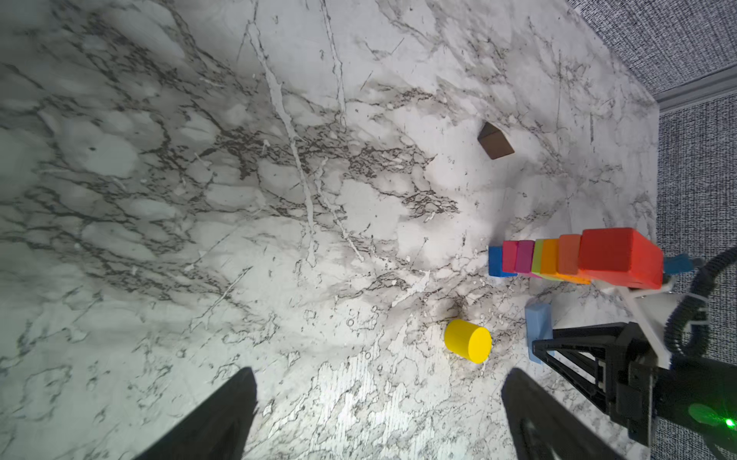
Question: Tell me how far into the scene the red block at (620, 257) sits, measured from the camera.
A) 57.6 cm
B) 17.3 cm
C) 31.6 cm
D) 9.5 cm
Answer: B

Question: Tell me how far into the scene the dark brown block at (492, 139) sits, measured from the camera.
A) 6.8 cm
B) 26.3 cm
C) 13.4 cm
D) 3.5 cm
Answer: B

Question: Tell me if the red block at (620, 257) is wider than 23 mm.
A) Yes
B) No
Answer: A

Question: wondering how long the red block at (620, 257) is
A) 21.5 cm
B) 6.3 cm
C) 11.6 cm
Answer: B

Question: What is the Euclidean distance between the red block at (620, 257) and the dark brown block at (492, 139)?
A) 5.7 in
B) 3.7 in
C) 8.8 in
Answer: A

